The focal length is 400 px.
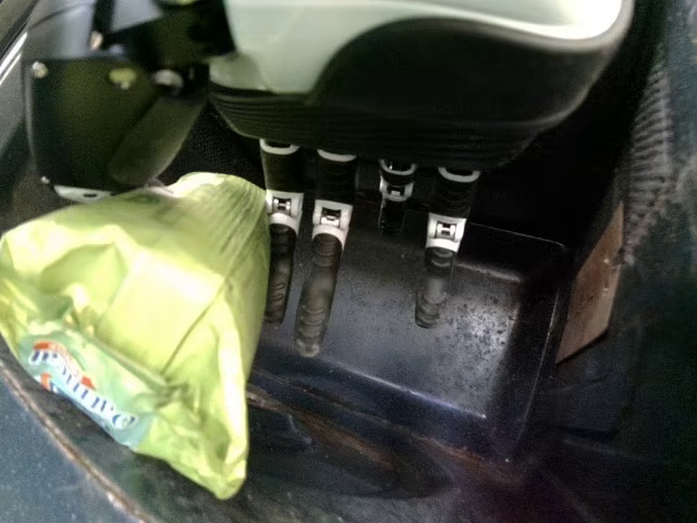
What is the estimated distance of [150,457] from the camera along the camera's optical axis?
2.78 inches

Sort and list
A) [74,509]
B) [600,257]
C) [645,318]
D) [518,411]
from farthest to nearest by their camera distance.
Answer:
[518,411]
[600,257]
[645,318]
[74,509]

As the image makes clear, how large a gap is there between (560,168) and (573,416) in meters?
0.151

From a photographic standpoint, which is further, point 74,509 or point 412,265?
point 412,265

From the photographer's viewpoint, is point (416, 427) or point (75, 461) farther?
point (416, 427)

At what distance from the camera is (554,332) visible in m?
0.248

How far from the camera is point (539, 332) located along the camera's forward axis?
28.5 centimetres

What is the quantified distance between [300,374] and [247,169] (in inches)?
7.78

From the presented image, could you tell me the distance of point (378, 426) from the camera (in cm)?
28.3

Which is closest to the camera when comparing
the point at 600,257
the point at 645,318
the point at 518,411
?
the point at 645,318

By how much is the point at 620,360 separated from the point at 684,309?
0.136 feet

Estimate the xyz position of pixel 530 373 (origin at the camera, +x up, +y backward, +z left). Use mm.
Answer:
(-103, -272, -126)

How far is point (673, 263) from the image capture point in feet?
0.246

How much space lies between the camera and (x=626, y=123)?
0.152 metres

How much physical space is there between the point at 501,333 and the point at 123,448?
293 mm

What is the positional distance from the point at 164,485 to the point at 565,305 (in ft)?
0.783

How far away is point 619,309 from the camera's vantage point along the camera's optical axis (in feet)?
0.371

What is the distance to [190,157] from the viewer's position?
0.311 metres

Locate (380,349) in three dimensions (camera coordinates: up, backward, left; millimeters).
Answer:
(-97, -332, -15)

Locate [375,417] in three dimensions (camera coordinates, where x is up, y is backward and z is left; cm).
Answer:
(-14.3, -29.3, -1.0)

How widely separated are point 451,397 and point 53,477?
290 millimetres

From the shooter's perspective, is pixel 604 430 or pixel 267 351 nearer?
pixel 604 430

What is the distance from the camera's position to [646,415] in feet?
0.219
